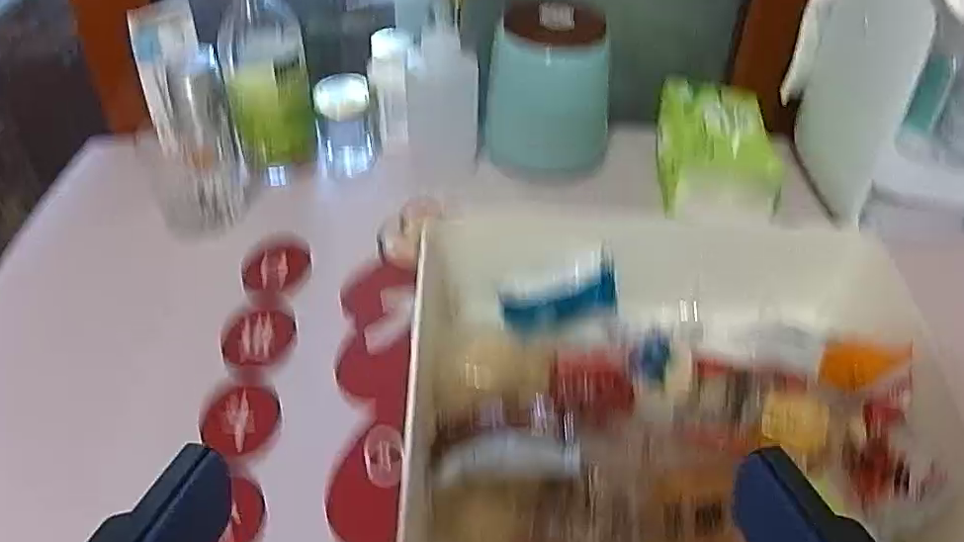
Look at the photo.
Query: Does the teal canister at [547, 84] have a width below 5 cm? (yes/no)
Result: No.
Query: With the green tissue pack at [718, 143] as the goal, is the required motion of the white lidded box at [955, 74] to the left or to the right in the image?
Result: Left.
Query: Which way, left or right, should the white lidded box at [955, 74] be dragged across the image to reach the white bin at [423, 401]?
Result: Left.
Query: Going by the photo, to move the teal canister at [547, 84] to where the green tissue pack at [718, 143] is, would you go right or left?
Result: Right.
Query: The white bin at [423, 401] stays put; to reach it, must the green tissue pack at [718, 143] move farther from the camera or closer to it?
Result: Closer.
